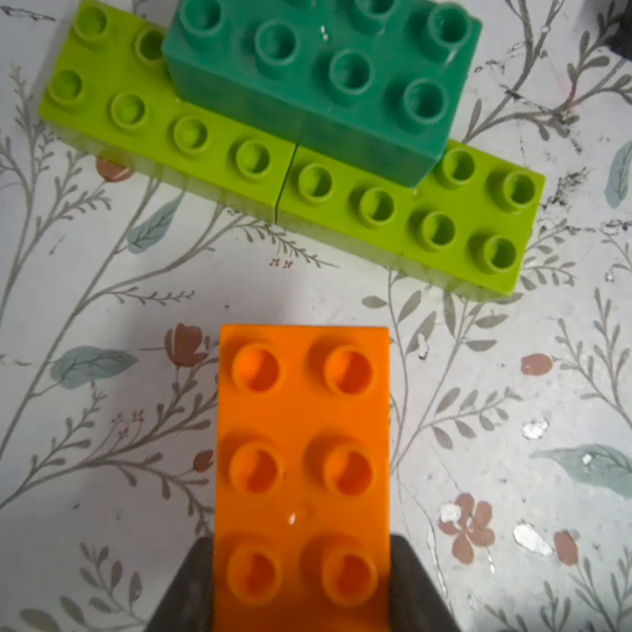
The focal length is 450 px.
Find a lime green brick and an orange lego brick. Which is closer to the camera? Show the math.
Lime green brick: pixel (112, 106), depth ≈ 11.2 cm
Orange lego brick: pixel (300, 527), depth ≈ 7.7 cm
Comparison: 7.7 < 11.2
Closer to the camera: orange lego brick
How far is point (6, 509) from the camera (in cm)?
12.1
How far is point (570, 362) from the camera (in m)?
0.129
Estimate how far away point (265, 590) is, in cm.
7.4
